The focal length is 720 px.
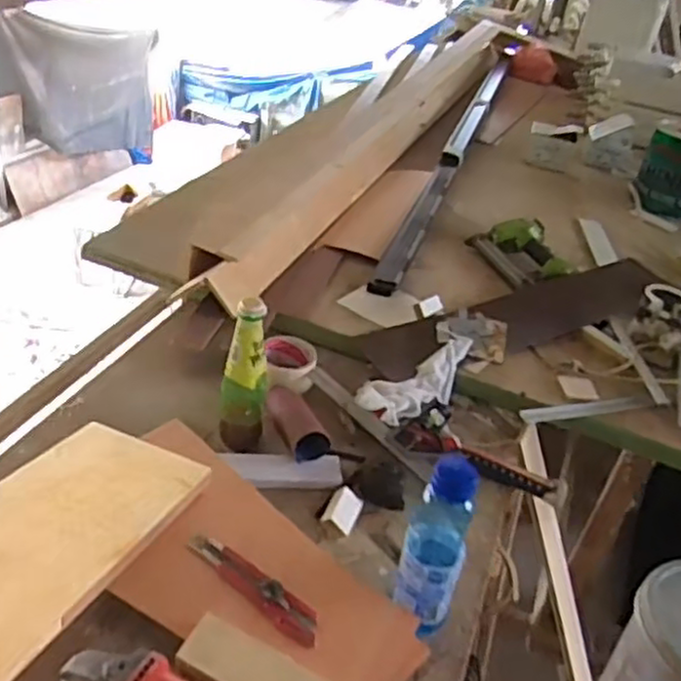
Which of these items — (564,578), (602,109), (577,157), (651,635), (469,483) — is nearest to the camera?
(469,483)

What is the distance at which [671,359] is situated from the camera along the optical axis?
1212 millimetres

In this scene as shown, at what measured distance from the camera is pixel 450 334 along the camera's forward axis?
1167 millimetres

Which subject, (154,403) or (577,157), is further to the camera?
(577,157)

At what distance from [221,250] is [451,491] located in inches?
25.05

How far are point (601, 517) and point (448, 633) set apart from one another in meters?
0.858

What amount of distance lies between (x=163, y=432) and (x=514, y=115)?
1.948 meters

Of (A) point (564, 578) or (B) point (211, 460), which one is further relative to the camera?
(A) point (564, 578)

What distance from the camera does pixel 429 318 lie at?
1214mm

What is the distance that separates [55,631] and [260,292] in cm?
68.1

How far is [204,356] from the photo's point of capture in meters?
1.062

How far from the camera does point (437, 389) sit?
1.053m

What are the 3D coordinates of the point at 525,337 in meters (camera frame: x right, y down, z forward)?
(0.313, -0.006, 1.220)

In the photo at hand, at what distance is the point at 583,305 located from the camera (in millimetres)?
1281

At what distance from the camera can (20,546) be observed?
64.3 cm

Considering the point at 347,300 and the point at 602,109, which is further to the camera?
the point at 602,109

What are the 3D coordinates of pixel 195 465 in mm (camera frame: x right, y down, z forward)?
(-164, 141, 813)

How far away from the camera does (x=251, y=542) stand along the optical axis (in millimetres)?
759

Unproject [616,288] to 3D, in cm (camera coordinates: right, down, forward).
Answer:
(50.4, -9.6, 132.0)

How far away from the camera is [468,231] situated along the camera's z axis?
58.32 inches

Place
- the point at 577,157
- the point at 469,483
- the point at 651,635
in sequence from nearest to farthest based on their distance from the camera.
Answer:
the point at 469,483, the point at 651,635, the point at 577,157

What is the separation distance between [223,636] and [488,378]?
60.7 centimetres

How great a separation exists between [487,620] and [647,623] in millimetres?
308
